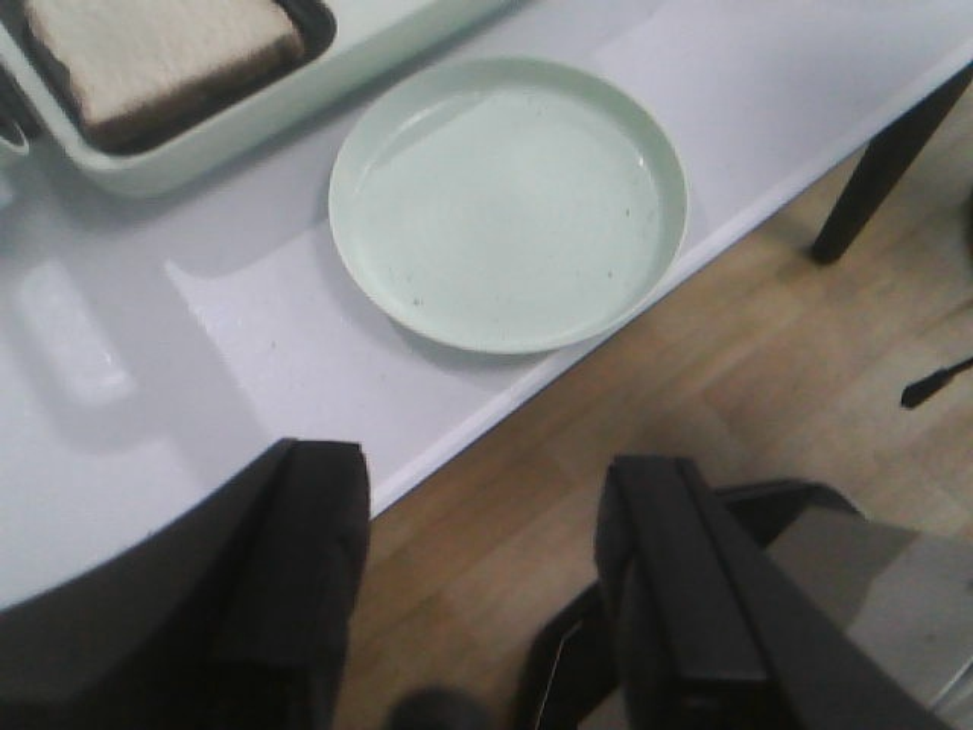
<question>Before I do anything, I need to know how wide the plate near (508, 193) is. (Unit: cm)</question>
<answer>18.4 cm, roughly.</answer>
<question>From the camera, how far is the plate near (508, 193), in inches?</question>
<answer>I'd estimate 15.9 in.</answer>
